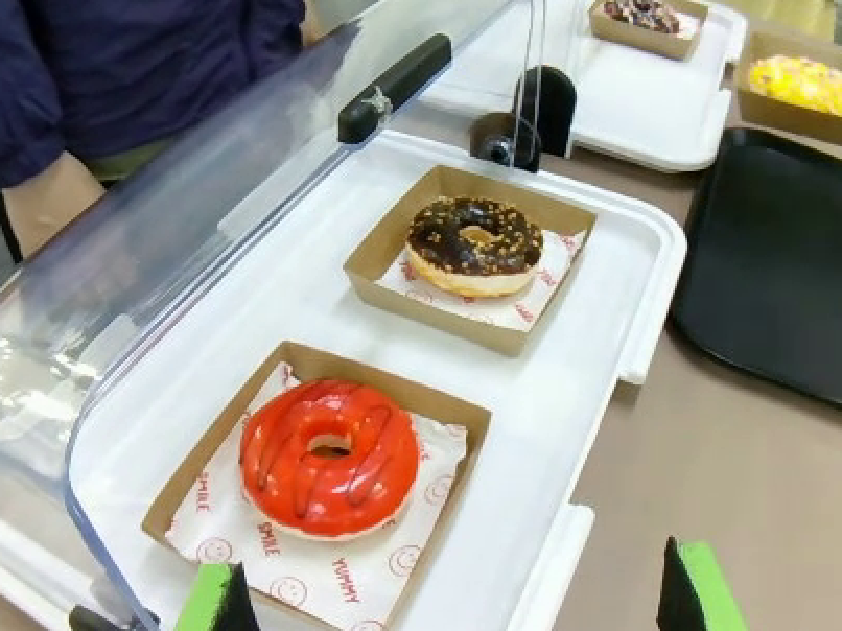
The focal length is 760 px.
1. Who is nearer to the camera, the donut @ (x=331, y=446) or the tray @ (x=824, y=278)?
the donut
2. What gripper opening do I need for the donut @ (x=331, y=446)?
around 91mm
